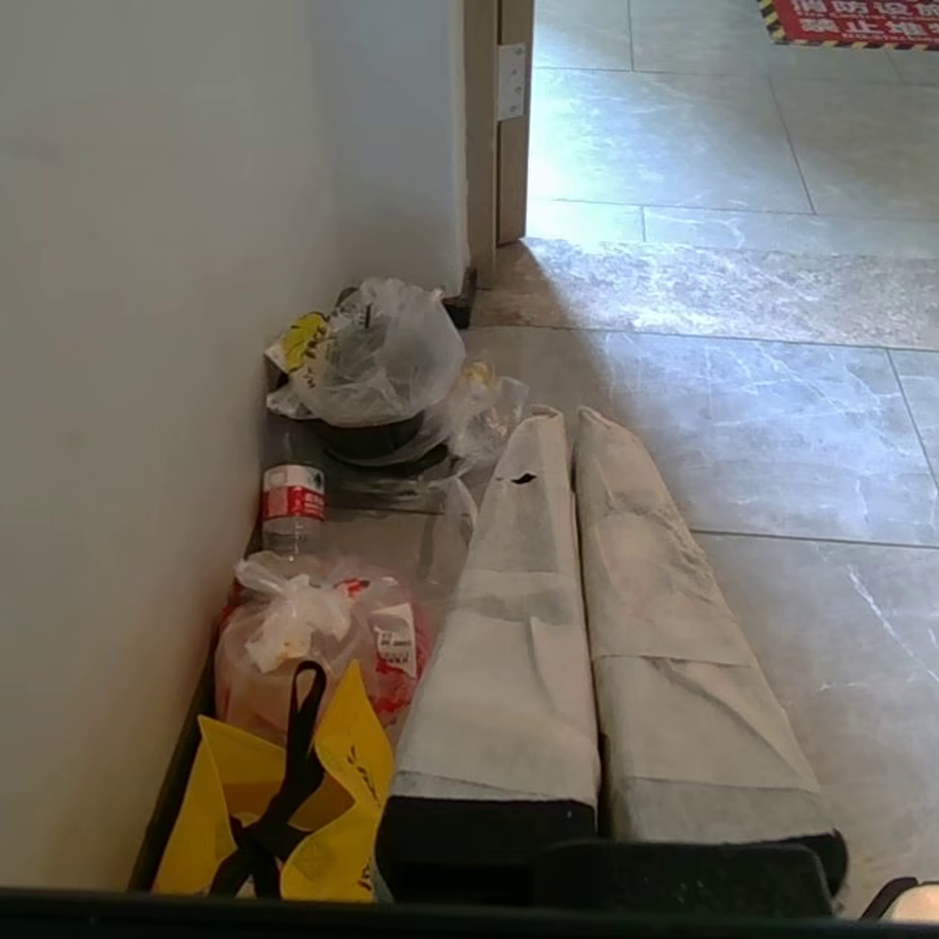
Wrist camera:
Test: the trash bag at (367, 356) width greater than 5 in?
Yes.

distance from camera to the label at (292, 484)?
Somewhere near 91.5 cm.

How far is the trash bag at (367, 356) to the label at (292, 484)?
Roughly 15.9 cm.

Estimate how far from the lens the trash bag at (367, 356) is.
Estimated at 91.2 cm.

